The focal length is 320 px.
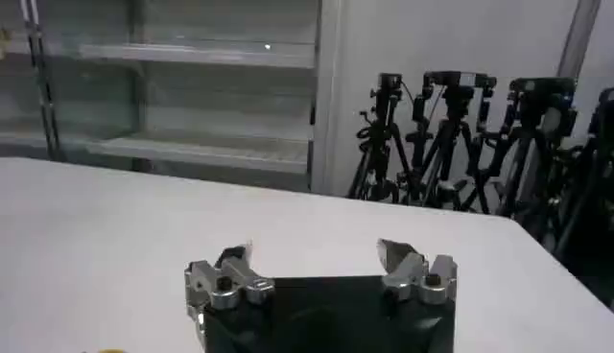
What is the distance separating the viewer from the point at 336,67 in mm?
1526

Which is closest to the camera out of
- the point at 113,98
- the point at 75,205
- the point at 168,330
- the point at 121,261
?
the point at 168,330

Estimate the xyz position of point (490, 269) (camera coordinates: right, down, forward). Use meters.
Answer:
(0.255, 0.122, 0.446)

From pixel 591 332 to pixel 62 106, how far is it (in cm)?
153.6

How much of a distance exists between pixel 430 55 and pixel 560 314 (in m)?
1.376

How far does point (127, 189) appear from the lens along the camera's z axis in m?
0.640

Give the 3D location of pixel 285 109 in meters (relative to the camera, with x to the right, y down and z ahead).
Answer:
(-0.117, -0.337, 1.471)

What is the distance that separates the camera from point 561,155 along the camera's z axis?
3.458ft

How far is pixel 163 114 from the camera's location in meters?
1.562

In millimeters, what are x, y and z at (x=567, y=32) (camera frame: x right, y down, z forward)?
(1150, -674, 1410)

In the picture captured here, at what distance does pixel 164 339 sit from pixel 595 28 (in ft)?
6.348

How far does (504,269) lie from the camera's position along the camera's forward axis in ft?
1.471

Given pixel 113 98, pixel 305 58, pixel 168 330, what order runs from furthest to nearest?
pixel 113 98 > pixel 305 58 > pixel 168 330

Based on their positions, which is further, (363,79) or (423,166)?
(363,79)

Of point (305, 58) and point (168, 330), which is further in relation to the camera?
point (305, 58)

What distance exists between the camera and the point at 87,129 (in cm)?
127.8

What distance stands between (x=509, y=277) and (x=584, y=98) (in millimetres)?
1527

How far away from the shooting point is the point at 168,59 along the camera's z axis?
1108 mm

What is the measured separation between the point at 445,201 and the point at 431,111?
427mm

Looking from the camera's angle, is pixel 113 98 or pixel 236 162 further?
pixel 113 98

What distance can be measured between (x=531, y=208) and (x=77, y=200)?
130.4 cm

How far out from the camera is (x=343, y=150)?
160.3 cm

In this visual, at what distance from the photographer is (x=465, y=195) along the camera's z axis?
1423 mm
